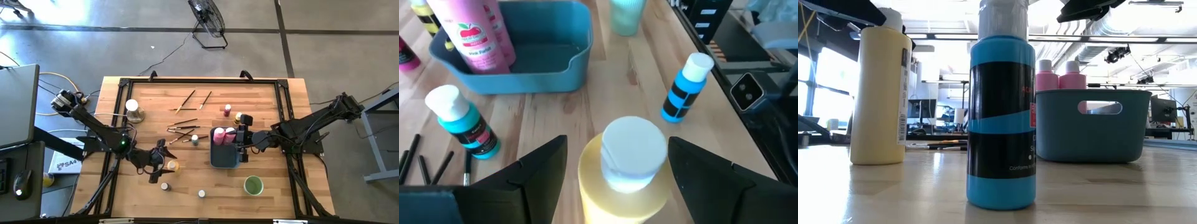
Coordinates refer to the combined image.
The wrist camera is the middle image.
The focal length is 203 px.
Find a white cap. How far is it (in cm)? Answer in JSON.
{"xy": [631, 151], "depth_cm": 7.8}
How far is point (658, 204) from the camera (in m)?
0.091
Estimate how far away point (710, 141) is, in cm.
27.1
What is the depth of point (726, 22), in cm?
210.7
